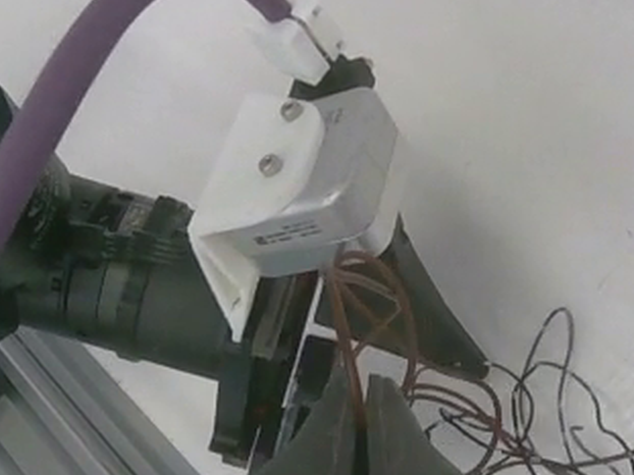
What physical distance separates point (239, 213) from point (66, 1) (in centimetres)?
40.7

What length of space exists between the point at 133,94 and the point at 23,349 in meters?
0.169

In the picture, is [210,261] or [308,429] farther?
[210,261]

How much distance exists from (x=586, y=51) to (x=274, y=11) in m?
0.225

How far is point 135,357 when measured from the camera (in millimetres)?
276

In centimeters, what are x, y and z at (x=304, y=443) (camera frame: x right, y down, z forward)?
(-0.2, 2.8, 10.6)

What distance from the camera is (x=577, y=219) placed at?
362mm

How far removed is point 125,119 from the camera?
505 mm

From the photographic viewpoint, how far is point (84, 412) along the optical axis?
45.5 centimetres

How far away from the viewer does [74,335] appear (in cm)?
27.3

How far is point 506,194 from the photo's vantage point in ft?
1.251

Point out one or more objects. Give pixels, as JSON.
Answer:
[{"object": "brown cable", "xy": [359, 333]}]

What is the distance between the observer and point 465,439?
1.163ft

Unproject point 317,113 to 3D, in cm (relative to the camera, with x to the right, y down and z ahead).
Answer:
(0.0, -3.1, 20.4)

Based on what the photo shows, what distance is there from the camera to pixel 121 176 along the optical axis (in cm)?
49.2

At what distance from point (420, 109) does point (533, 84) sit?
0.058 metres

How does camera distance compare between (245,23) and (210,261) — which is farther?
(245,23)

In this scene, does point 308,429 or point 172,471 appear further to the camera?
point 172,471
